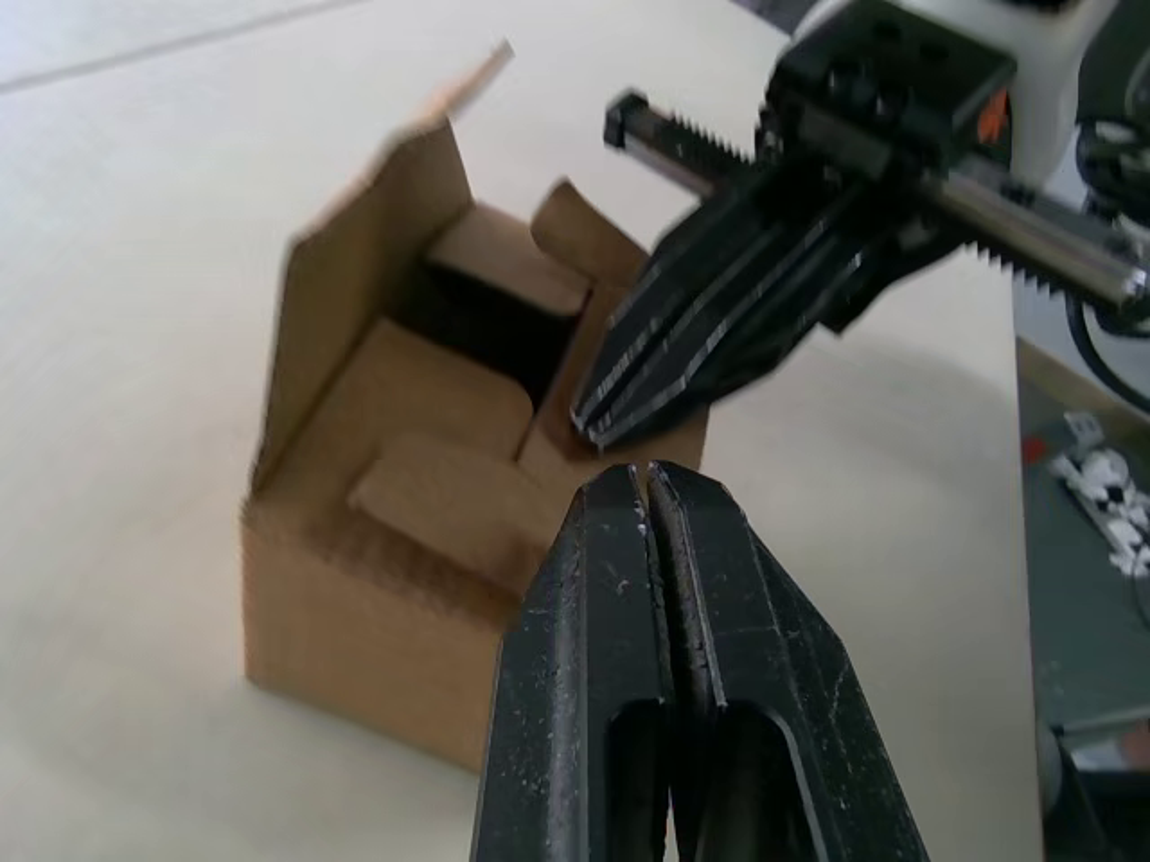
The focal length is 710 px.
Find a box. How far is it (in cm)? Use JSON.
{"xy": [421, 462], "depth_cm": 10.9}
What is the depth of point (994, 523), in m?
0.27
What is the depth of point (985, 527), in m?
0.27
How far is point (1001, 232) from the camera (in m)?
0.12
